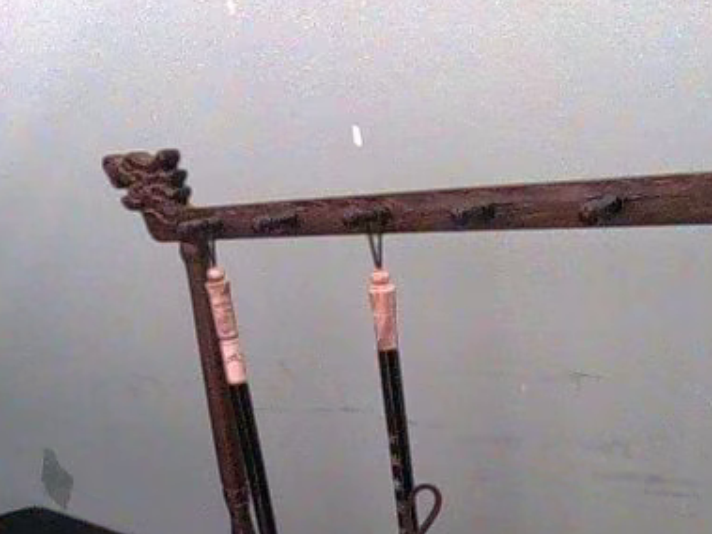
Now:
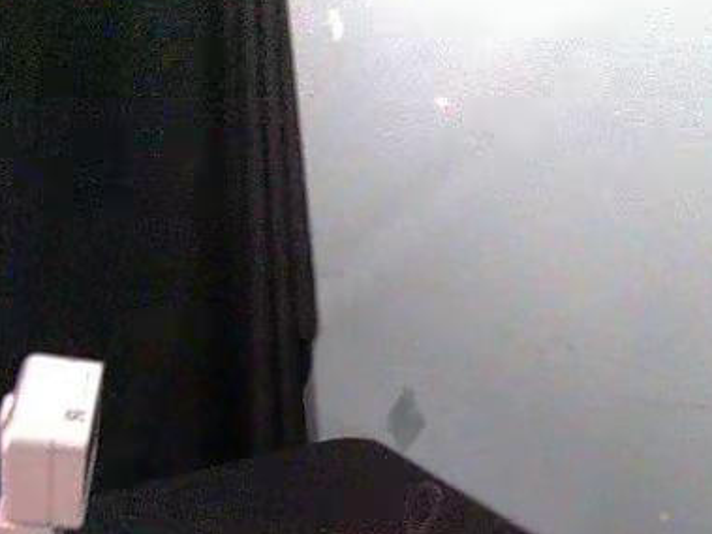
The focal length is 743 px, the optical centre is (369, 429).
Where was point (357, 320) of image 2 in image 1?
out of view
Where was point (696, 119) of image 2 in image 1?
hidden
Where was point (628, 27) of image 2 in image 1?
[97, 91]
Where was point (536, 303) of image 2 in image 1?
[116, 346]
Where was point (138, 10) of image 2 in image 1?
out of view
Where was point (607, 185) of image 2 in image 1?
[130, 231]
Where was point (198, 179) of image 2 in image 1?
out of view
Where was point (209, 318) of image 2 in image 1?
out of view
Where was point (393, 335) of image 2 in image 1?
[17, 401]
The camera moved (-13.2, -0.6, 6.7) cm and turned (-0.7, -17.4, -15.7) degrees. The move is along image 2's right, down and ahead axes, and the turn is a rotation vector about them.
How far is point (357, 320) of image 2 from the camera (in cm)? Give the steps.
Match in image 1: out of view, so can't triangulate
Estimated depth ≈ 86.5 cm
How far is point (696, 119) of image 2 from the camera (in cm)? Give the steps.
Match in image 1: hidden, so can't triangulate
Estimated depth ≈ 47.1 cm
